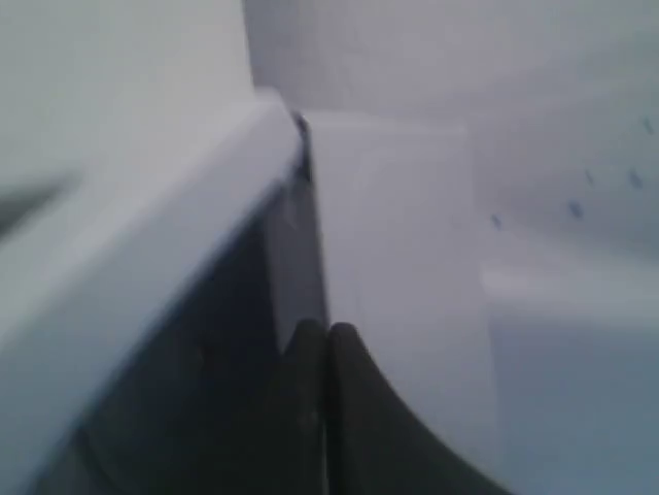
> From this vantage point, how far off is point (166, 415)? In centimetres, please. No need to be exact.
38 centimetres or so.
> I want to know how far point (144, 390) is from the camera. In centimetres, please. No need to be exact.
37 centimetres.
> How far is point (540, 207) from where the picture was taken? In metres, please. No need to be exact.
Approximately 0.52 metres.
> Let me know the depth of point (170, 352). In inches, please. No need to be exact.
Looks like 15 inches.
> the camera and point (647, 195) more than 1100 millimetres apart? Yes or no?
no
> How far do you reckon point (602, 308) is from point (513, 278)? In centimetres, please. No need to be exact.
Roughly 9 centimetres in a straight line.
